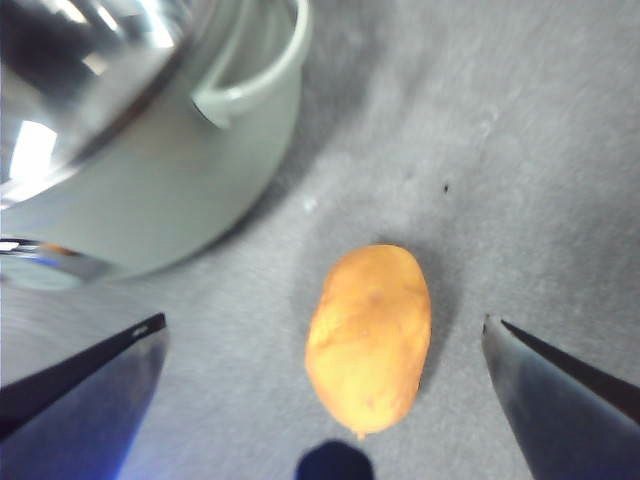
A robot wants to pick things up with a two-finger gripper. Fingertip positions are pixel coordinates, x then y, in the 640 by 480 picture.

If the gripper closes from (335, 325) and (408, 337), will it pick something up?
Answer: No

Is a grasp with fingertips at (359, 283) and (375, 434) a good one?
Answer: No

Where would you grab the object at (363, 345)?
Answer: [[297, 318], [451, 345]]

